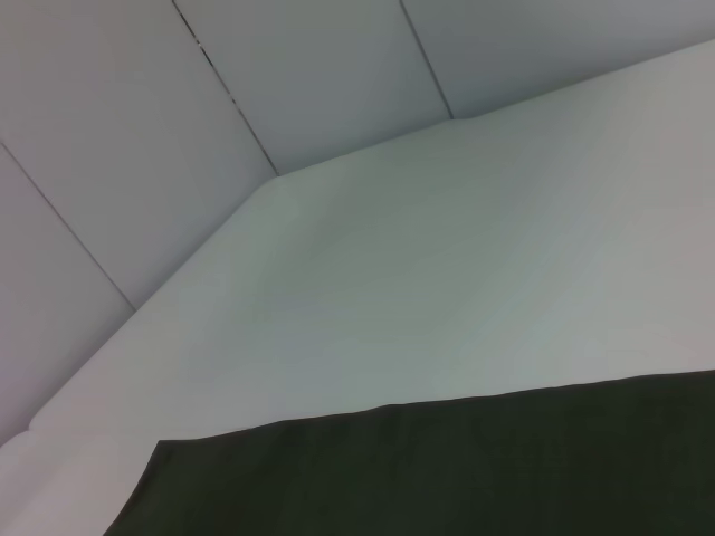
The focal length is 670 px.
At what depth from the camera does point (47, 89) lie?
935 millimetres

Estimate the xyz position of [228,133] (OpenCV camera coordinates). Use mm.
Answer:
(-234, -236, 1172)

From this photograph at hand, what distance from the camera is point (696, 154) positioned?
60.0cm

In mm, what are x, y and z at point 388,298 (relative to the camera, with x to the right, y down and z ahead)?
(24, 28, 656)

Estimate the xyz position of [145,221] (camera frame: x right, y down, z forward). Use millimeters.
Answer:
(-333, -74, 1038)

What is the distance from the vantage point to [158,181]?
1.060 metres

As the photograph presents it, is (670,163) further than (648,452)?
Yes

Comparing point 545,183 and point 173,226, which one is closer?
point 545,183

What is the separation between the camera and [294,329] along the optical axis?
0.698 metres

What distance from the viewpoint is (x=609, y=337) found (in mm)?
459

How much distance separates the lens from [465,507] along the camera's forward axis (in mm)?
398

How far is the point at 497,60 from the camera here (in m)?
0.920

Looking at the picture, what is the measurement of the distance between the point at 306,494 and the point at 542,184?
1.303ft

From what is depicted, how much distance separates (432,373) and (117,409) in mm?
404

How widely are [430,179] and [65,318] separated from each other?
528mm

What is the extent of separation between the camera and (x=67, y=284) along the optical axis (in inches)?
36.84

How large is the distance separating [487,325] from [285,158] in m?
0.749

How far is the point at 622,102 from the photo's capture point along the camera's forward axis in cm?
77.3

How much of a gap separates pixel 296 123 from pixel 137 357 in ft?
1.619

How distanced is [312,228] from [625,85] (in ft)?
1.407

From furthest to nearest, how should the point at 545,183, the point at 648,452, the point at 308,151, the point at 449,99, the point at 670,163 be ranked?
the point at 308,151, the point at 449,99, the point at 545,183, the point at 670,163, the point at 648,452

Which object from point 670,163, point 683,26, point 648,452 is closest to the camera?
point 648,452

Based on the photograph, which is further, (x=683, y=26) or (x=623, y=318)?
(x=683, y=26)
